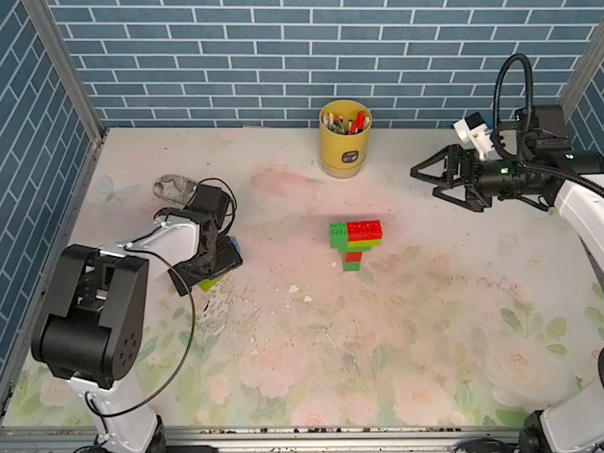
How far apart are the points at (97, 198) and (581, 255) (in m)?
1.076
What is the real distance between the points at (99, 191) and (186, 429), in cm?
57.1
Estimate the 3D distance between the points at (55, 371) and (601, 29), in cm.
117.2
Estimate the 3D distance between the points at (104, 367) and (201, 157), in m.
0.746
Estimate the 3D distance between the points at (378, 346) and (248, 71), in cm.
67.1
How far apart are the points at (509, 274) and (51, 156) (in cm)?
102.0
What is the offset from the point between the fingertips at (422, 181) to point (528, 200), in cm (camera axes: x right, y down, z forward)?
12.0, 2.6, -12.5
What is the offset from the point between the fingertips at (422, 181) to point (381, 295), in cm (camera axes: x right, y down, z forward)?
-4.9, 23.0, 14.1
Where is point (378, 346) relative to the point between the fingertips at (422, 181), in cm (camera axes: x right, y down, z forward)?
-6.3, 30.7, 7.6
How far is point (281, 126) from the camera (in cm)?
125.2
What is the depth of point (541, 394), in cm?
83.7
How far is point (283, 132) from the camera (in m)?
1.245
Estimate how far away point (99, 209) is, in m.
1.092
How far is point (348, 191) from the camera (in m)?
1.121
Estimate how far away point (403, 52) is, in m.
1.094
